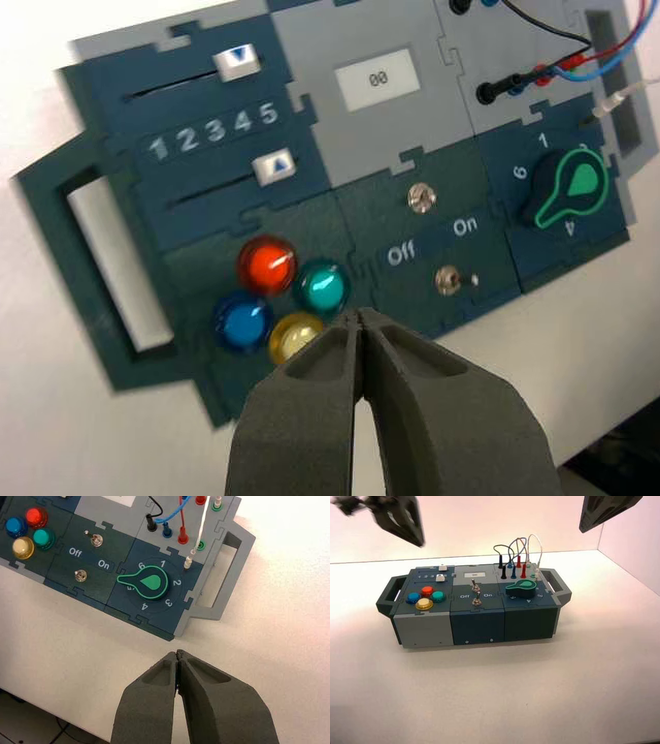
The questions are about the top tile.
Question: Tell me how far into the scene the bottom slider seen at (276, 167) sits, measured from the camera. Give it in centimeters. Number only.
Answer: 23.4

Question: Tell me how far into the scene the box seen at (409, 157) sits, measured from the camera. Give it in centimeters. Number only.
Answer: 26.7

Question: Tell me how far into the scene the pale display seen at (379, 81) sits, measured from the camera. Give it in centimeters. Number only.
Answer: 26.1

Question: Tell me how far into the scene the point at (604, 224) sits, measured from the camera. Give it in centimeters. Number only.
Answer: 31.3

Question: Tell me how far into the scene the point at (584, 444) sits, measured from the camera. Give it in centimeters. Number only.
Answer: 43.2

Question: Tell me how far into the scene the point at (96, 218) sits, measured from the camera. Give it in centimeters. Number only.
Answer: 29.7

